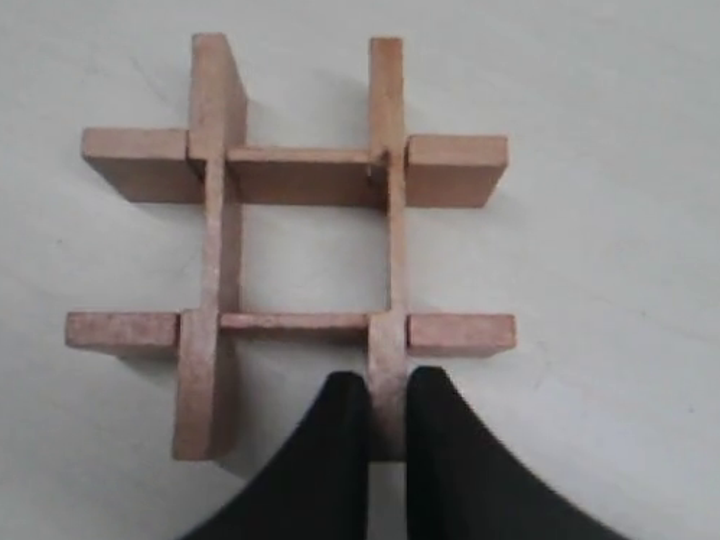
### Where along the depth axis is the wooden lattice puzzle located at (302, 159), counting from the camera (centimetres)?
12.1 centimetres.

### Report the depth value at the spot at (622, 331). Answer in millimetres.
144 millimetres.

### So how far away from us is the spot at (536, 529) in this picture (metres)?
0.069 metres.

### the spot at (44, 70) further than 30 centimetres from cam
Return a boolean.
False

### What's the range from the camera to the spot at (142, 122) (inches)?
5.9 inches.

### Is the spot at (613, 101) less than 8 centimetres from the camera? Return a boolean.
False

